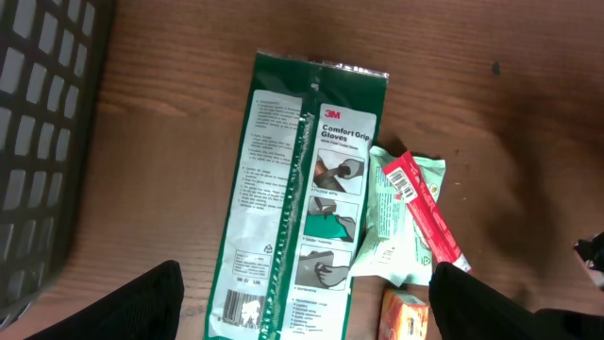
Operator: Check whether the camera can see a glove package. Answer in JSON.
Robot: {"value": true}
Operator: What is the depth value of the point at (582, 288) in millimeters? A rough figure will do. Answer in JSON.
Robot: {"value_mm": 336}
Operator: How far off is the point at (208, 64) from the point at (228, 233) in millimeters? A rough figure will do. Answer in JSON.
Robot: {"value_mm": 173}
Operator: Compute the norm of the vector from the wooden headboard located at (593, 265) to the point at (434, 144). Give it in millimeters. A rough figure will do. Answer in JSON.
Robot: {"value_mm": null}
